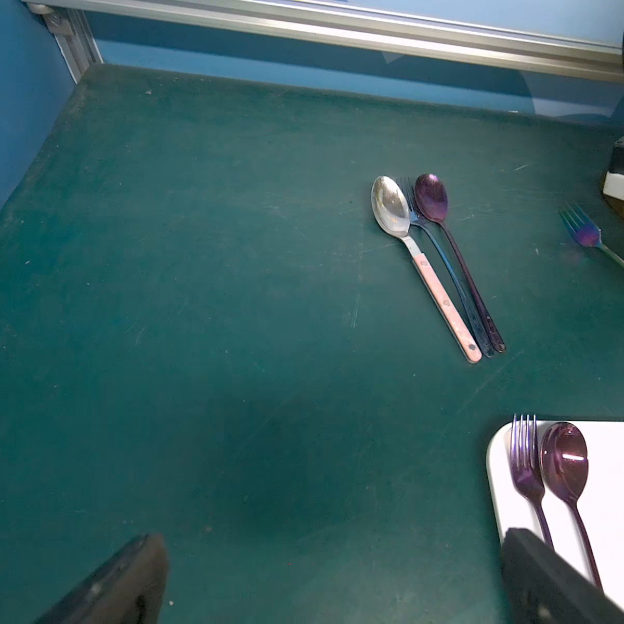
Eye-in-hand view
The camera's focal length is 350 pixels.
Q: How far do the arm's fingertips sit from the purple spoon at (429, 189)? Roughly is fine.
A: 14 inches.
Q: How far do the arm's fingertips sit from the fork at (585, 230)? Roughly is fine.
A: 17 inches.
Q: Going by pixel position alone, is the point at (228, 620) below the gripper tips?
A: Yes.
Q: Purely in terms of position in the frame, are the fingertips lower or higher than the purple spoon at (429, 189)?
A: Lower.
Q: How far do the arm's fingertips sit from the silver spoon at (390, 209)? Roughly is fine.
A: 13 inches.
